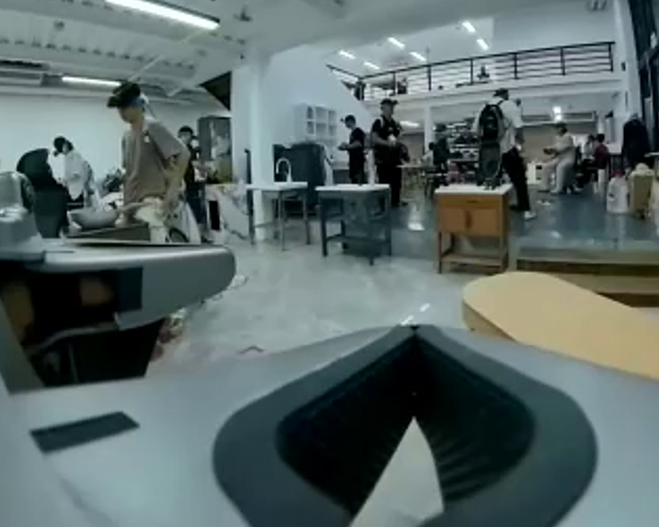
> Hey, which is nearer the camera, the spot at (157, 74) or the spot at (130, 21)? Answer in a sentence.
The spot at (130, 21) sits closer.
> Nearer to camera: the spot at (262, 251), or the spot at (145, 314)? Answer in a sentence.
It looks like the spot at (145, 314) is nearer.
> Which is more close to camera, the spot at (247, 51) or the spot at (599, 212)? Tell me briefly.
The spot at (599, 212), by the look of it.
> What's the camera depth reading for the spot at (607, 272) (m)? Tell me briefly.
Looks like 1.9 m.
